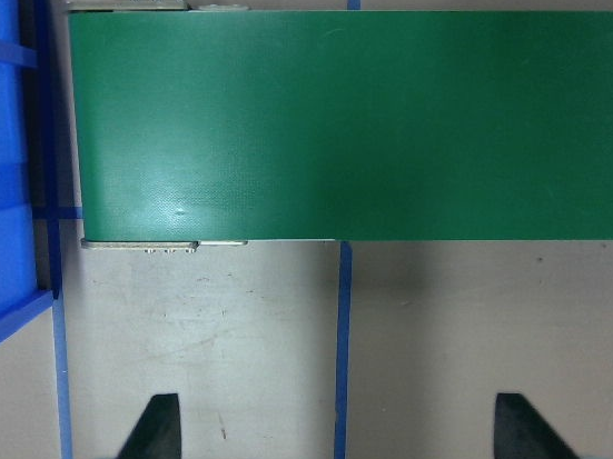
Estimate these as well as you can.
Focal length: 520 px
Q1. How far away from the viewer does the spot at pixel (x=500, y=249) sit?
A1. roughly 43.0 cm

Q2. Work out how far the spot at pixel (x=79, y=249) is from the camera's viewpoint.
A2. roughly 42.3 cm

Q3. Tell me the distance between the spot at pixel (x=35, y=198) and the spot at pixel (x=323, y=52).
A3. roughly 26.0 cm

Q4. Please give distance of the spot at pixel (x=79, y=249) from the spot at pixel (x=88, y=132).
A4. roughly 12.4 cm

